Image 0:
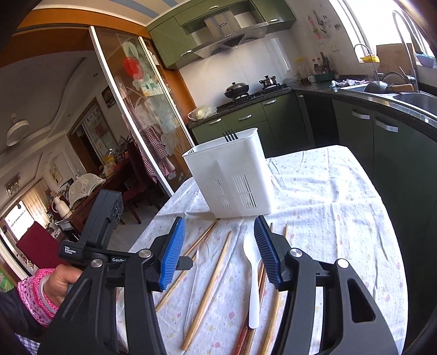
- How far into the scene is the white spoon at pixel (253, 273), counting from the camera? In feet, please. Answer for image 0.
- 0.7 ft
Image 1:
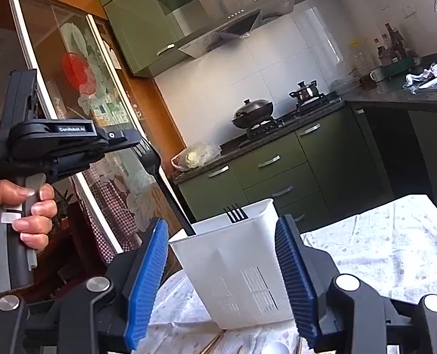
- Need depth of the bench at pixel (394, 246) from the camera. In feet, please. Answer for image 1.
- 1.3 ft
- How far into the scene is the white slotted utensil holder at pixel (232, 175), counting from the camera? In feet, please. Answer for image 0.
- 1.0 ft
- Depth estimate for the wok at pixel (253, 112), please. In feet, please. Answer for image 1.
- 6.9 ft
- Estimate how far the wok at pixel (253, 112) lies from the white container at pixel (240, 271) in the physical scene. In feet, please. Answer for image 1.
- 6.0 ft
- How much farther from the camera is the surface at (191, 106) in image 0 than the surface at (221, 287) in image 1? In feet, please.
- 5.9 ft
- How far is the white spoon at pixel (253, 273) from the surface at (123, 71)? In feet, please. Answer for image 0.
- 5.4 ft
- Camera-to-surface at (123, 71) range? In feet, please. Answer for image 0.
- 3.5 ft
